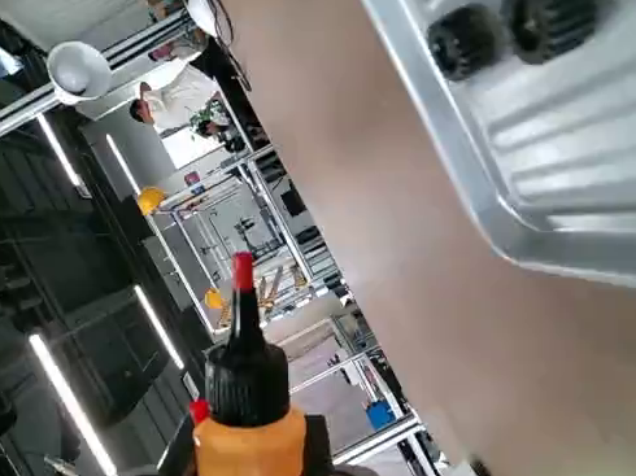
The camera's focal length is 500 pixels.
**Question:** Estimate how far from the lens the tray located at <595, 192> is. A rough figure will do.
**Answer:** 16 cm.

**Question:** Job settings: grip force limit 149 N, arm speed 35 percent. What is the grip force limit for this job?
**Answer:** 149 N

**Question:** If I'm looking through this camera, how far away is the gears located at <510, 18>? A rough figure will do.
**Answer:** 14 cm.

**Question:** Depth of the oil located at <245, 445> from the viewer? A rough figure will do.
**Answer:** 12 cm.

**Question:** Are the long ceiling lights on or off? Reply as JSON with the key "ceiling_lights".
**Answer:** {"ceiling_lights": "on"}

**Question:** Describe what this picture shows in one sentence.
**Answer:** A tilted view of a workshop shows an orange bottle with a black nozzle and red tip near the camera, beside a brown surface with a metal tray holding dark gears.

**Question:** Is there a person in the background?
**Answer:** Yes, a person in a white top is in the background.

